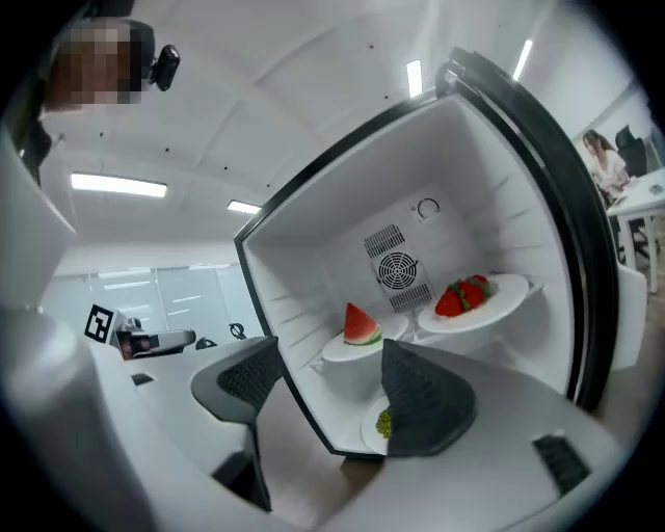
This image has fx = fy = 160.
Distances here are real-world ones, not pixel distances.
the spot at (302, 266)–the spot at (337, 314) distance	15 cm
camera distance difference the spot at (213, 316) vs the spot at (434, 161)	208 cm
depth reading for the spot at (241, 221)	354 cm
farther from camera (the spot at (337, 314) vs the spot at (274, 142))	The spot at (274, 142)
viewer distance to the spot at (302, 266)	36 cm
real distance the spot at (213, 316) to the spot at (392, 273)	308 cm
